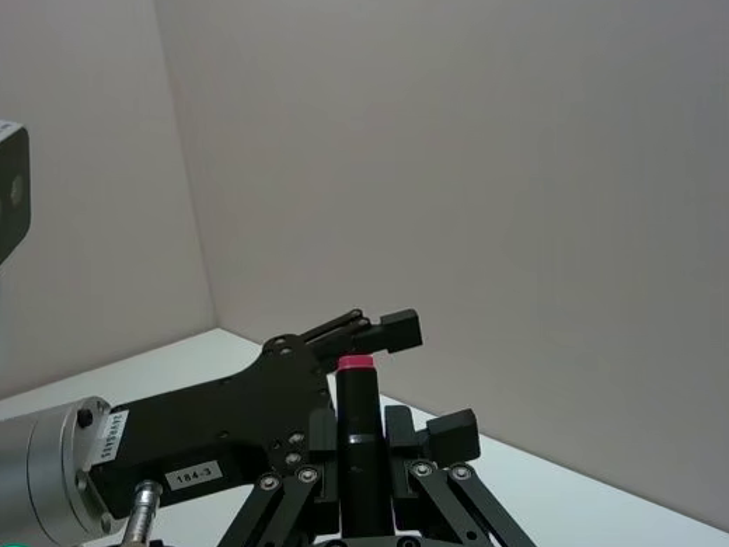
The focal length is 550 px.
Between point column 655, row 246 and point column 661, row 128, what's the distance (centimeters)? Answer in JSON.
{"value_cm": 7.2}

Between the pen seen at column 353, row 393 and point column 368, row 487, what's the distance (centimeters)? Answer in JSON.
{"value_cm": 2.7}

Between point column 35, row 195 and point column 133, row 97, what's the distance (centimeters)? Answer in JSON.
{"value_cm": 18.2}

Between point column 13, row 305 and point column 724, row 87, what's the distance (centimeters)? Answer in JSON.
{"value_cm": 75.7}

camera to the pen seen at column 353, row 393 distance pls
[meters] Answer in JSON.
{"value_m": 0.160}

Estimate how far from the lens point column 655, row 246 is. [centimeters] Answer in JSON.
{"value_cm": 34.8}

